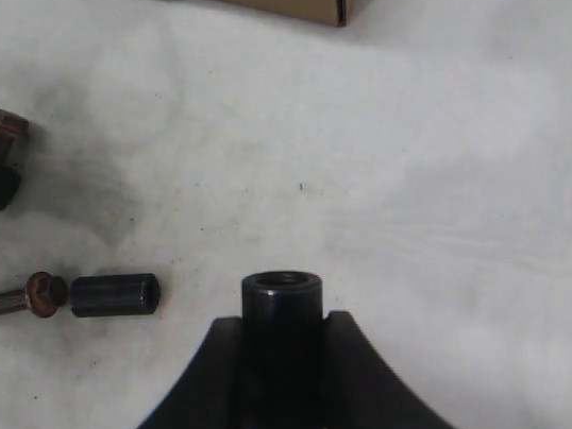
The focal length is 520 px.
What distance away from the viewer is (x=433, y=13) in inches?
8.65

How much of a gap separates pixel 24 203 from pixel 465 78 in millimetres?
201

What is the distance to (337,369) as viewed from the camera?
93mm

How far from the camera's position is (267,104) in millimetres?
227

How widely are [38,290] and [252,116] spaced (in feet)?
0.39

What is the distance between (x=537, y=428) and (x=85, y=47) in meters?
0.25

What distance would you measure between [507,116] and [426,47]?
0.143 ft

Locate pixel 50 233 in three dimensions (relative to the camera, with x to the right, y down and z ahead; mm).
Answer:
(-106, 8, 237)

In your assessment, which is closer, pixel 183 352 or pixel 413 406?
pixel 413 406

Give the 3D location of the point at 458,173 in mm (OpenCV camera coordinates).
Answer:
(71, -17, 217)

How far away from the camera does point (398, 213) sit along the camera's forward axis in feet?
0.72

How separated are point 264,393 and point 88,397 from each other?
0.509 ft

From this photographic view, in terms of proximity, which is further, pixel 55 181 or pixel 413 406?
pixel 55 181

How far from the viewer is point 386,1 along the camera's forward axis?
0.730 ft

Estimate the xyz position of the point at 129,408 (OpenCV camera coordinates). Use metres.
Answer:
(-0.068, 0.084, 0.229)

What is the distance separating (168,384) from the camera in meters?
0.23

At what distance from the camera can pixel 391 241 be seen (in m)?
0.22

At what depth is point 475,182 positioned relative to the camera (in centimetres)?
21.6

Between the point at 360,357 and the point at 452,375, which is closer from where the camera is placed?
the point at 360,357

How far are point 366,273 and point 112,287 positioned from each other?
0.346 ft

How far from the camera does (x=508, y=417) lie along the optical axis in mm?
211
